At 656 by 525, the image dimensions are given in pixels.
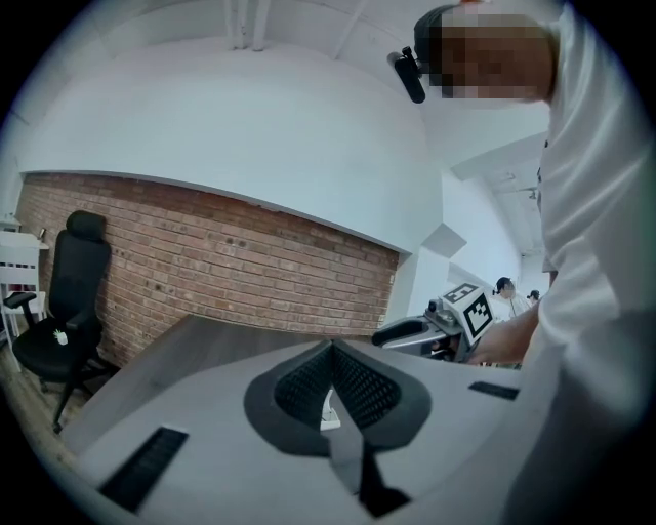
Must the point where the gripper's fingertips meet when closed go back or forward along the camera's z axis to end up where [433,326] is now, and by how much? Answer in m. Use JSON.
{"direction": "forward", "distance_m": 0.107}

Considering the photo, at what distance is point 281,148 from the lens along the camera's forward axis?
0.707m

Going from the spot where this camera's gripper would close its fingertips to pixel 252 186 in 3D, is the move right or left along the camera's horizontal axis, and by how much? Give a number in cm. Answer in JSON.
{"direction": "left", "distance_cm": 37.6}

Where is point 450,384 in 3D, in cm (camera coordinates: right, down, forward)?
(5.0, 4.9, 4.3)

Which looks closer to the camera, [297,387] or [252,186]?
[297,387]

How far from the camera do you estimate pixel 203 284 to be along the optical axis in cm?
71.3

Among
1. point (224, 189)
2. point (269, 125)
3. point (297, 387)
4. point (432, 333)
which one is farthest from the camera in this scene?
point (269, 125)

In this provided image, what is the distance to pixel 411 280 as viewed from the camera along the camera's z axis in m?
0.981

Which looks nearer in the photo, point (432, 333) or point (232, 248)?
point (432, 333)

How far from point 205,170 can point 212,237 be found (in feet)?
1.151

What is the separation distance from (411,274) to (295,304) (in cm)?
79.1

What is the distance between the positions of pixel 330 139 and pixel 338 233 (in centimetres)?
58.8

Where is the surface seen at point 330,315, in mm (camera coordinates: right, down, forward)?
(16, 340, 964)

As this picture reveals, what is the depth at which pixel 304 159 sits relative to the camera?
0.751 meters

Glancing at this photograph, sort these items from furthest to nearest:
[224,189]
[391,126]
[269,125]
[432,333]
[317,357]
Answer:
1. [391,126]
2. [269,125]
3. [224,189]
4. [432,333]
5. [317,357]

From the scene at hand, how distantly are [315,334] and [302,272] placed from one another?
1.305ft

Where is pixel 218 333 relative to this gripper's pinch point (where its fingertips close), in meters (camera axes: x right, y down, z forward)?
(-0.526, 0.286, 0.499)

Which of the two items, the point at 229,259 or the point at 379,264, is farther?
the point at 379,264

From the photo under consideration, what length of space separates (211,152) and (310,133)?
0.556 metres

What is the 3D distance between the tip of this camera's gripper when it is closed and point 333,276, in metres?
0.858

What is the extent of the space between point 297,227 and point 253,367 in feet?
2.856

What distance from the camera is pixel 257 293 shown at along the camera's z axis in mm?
815

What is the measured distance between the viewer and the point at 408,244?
99.9cm

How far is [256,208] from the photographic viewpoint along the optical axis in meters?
0.801

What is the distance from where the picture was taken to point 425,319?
0.815 feet

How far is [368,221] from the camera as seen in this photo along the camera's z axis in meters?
0.885

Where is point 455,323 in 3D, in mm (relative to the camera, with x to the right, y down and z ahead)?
(195, 94, 188)
